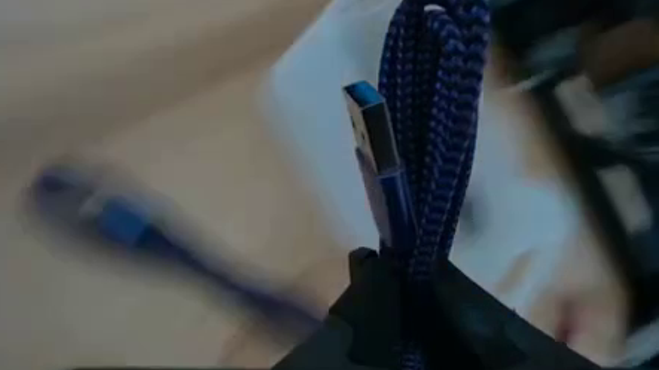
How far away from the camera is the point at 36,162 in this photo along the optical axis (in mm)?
195

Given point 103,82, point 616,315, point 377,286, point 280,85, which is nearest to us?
point 377,286

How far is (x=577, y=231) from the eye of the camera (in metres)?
0.523

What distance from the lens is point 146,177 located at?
8.74 inches

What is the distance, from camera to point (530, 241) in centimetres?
44.0

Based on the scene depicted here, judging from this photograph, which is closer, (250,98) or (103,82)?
(103,82)

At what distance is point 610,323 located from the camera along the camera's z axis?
1.684 feet

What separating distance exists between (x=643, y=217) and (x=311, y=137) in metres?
0.501

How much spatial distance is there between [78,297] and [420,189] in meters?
0.162

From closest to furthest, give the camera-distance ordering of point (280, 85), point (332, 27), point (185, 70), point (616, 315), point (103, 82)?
1. point (103, 82)
2. point (185, 70)
3. point (280, 85)
4. point (332, 27)
5. point (616, 315)

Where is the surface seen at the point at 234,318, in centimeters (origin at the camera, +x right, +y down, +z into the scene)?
(-4.4, 6.3, 22.9)

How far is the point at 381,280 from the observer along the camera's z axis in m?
0.089

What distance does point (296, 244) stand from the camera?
0.871ft

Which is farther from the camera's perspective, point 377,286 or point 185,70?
point 185,70

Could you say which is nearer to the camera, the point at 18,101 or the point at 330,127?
the point at 18,101

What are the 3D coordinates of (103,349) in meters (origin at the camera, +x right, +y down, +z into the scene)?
(-0.087, 0.064, 0.190)

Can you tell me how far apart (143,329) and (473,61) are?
0.180 metres

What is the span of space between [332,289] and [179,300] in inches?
3.52

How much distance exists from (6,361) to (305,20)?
0.252 m

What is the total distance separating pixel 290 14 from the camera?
12.65 inches

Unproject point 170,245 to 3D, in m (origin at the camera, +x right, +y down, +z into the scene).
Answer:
(-0.069, 0.027, 0.214)

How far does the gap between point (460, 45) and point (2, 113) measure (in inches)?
7.35

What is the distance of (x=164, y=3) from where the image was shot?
256mm
